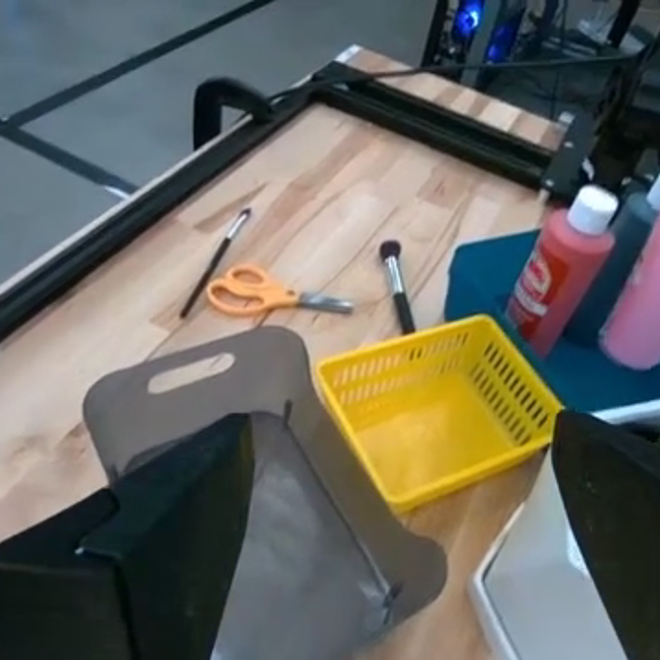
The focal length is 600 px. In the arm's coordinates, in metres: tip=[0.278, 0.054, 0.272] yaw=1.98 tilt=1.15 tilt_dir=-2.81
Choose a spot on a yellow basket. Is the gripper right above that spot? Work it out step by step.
Yellow basket: pixel (434, 400)
Spot straight below the gripper: below the image
Offset right in the image ≈ 0.092 m
Offset up in the image ≈ 0.238 m
Image right, in the arm's axes = (cos(yaw), sin(yaw)) = (cos(1.98), sin(1.98)) = (-0.398, 0.917)
Image up, in the arm's axes = (-sin(yaw), cos(yaw)) = (-0.917, -0.398)
Move = offset right * image right + offset up * image up = 0.092 * (-0.398, 0.917) + 0.238 * (-0.917, -0.398) = (-0.255, -0.010) m
New position = tip + move = (0.278, 0.054) + (-0.255, -0.010) = (0.023, 0.044) m
Length of the move = sqrt((-0.255)^2 + (-0.010)^2) = 0.255 m
Lined up (within 0.02 m)? 0.255 >= 0.02, so no
